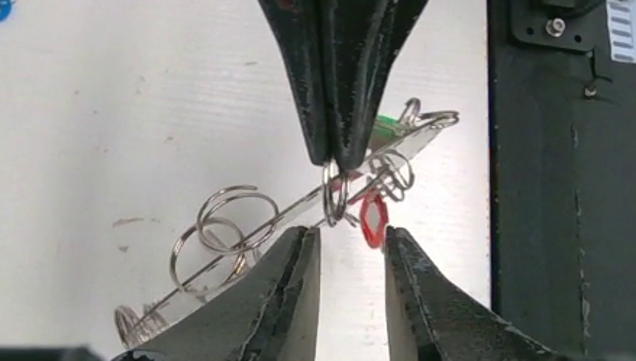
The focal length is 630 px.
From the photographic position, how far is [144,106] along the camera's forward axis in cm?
40.1

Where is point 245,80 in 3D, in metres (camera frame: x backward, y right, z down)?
(-0.416, -0.047, -0.066)

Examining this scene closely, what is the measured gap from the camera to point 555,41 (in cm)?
45.8

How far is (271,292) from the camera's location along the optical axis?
0.330 ft

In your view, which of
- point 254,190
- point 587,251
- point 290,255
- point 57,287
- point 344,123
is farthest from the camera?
point 587,251

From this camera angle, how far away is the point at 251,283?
10.5 centimetres

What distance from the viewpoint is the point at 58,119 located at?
390 millimetres

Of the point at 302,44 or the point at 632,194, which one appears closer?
the point at 302,44

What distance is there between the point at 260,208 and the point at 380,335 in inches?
4.31

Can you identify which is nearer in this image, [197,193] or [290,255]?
[290,255]

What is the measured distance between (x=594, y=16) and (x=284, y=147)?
10.51 inches

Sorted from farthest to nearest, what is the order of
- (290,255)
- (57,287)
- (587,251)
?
(587,251) > (57,287) > (290,255)

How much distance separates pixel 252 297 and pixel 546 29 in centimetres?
42.3

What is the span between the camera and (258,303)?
0.10 metres

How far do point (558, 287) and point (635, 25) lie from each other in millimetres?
225

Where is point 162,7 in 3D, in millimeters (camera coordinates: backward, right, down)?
(-417, -101, -113)

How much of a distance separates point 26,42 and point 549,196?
14.15 inches

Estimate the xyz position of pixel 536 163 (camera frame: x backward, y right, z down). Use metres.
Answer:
(-0.440, 0.156, -0.012)

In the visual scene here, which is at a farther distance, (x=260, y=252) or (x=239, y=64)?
(x=239, y=64)

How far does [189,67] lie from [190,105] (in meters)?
0.03

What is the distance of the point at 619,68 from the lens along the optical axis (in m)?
0.47

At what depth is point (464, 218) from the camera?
0.42 meters

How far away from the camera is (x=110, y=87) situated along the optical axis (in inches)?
15.75
